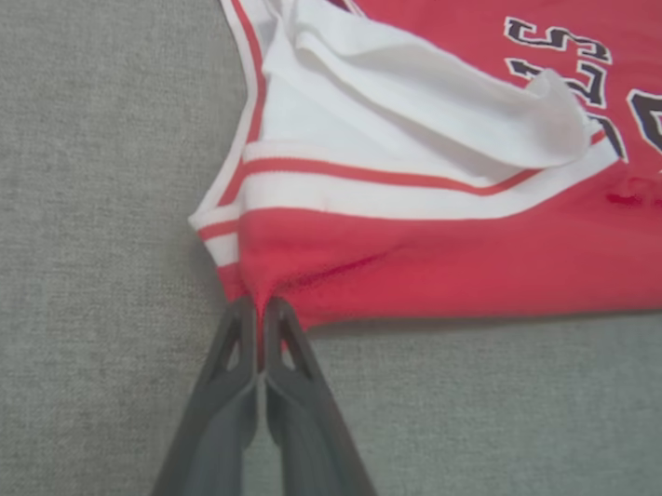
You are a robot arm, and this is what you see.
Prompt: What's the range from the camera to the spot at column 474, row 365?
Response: About 158mm.

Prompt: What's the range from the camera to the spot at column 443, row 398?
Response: About 150mm.

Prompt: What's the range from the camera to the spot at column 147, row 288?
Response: About 125mm.

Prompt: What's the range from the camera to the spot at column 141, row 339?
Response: About 120mm.

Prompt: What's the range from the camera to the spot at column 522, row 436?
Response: About 156mm.

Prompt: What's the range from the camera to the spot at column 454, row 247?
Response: About 148mm.

